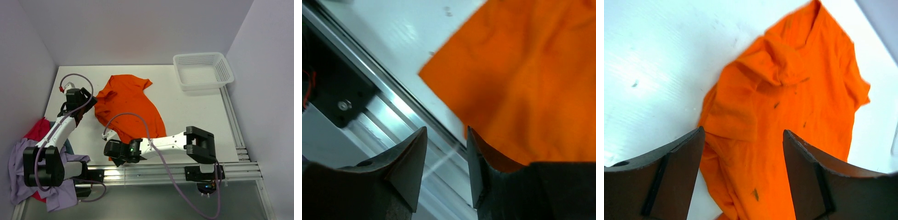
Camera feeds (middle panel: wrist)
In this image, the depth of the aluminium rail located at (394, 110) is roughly 0.202 metres.
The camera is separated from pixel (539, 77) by 0.164 metres.
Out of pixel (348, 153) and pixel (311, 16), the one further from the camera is pixel (348, 153).
